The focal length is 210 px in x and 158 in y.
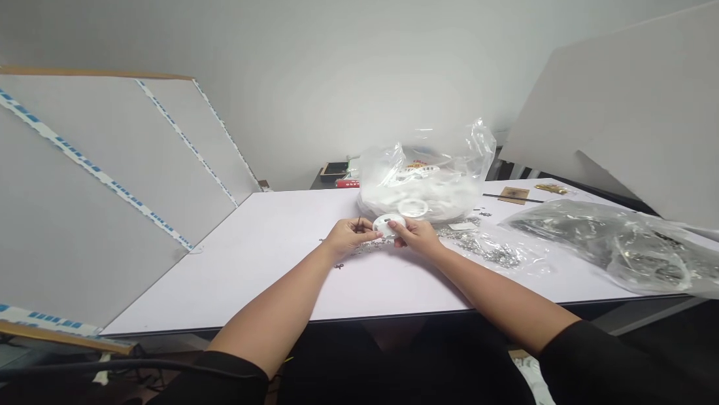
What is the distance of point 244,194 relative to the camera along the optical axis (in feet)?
2.602

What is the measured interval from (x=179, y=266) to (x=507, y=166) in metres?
1.928

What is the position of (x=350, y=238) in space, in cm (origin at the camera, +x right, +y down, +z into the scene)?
(-1.5, 8.7, 37.1)

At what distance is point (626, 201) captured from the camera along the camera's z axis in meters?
0.645

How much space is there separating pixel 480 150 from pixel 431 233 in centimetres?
22.1

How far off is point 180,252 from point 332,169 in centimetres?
106.6

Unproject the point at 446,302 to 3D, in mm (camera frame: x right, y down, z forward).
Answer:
(148, 227, 330)

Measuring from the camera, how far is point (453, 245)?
45.1cm

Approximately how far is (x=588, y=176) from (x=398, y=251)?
0.886m

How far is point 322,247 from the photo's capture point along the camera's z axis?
1.211 ft

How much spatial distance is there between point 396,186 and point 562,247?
40.3cm

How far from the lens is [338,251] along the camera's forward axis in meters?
0.374

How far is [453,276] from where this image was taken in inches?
12.89

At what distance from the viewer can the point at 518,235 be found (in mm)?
473

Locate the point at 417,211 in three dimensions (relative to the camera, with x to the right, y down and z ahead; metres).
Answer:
(0.133, 0.028, 0.467)

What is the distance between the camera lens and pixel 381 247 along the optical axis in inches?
18.48

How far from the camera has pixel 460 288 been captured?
1.051 ft
